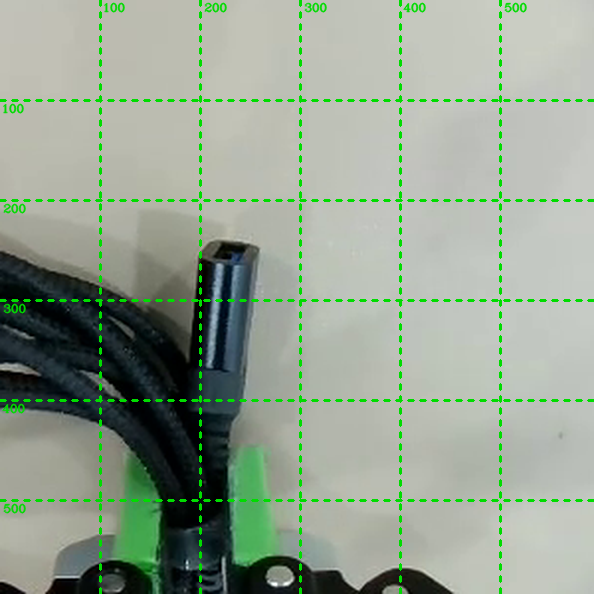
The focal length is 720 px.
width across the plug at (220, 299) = 1.0 centimetres
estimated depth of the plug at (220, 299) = 13.1 centimetres
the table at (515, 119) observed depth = 14.8 centimetres
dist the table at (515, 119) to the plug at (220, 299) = 8.1 centimetres
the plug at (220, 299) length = 3.8 centimetres
